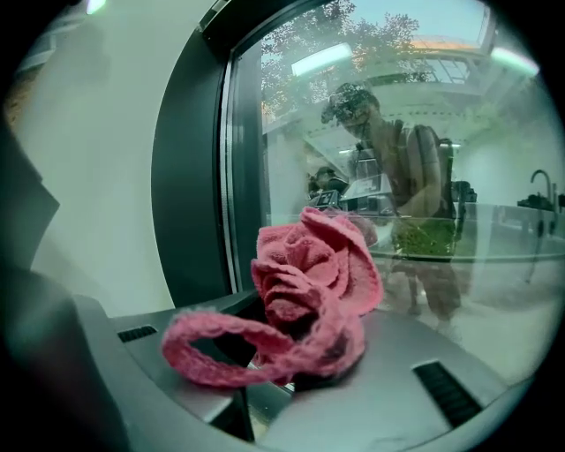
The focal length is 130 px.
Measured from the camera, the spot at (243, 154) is 21.4 cm away.
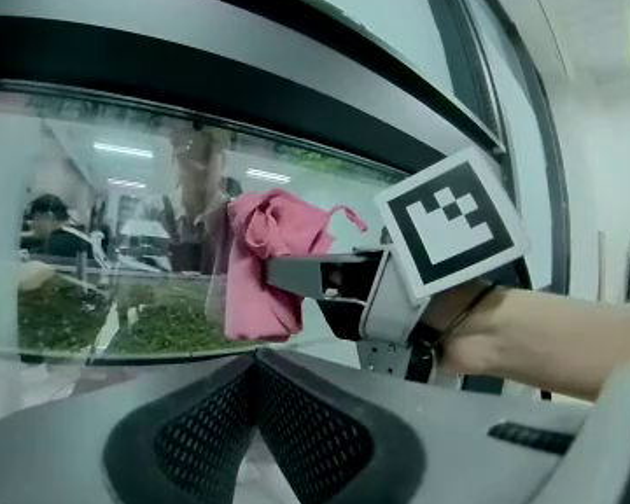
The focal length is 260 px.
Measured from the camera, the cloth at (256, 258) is 22.4 cm away.
